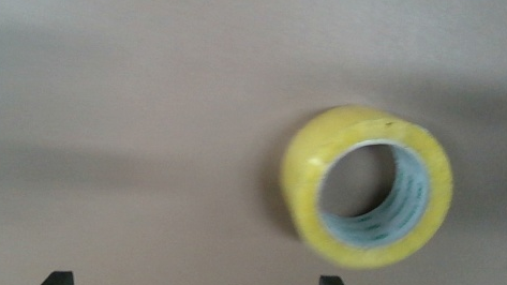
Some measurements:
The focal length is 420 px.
The width of the tape at x=375, y=238 is 0.117 m.
